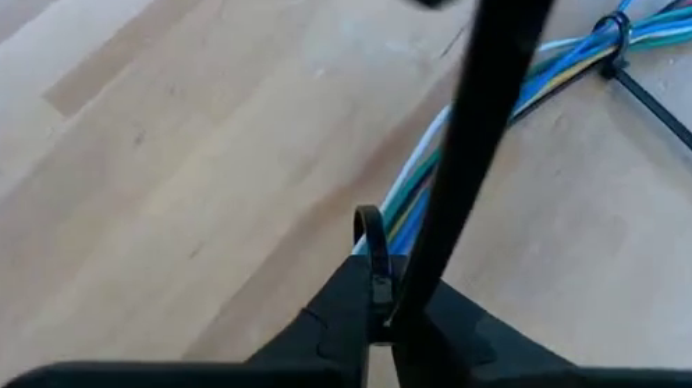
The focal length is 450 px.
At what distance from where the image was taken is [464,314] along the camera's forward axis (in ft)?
0.240

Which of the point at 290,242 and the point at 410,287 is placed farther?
the point at 290,242

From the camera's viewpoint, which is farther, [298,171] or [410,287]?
[298,171]

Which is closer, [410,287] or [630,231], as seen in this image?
[410,287]

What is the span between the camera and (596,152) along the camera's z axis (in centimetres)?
16.7

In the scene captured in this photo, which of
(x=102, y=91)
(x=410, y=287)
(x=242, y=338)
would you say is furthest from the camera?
(x=102, y=91)

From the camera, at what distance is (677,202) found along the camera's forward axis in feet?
0.531

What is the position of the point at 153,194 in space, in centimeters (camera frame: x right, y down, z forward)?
(-6.6, 0.0, 15.1)

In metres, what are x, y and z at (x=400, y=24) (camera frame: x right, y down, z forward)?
(0.021, -0.067, 0.180)

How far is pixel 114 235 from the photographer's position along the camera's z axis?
0.476ft

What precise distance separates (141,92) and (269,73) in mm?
48

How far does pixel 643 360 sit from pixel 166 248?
155mm

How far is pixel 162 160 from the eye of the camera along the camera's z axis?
6.09 inches

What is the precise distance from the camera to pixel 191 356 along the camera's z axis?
0.442 ft

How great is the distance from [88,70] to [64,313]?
90 mm

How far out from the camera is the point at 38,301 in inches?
5.37

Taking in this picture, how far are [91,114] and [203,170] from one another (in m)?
0.048

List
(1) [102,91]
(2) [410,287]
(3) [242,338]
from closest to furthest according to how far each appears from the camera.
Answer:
(2) [410,287] < (3) [242,338] < (1) [102,91]

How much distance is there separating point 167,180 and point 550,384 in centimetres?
14.1

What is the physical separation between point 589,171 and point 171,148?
0.149 m

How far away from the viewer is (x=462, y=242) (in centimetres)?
15.2

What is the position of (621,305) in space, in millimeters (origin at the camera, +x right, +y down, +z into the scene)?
(88, 36, 148)

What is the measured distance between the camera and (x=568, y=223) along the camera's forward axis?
0.157 meters
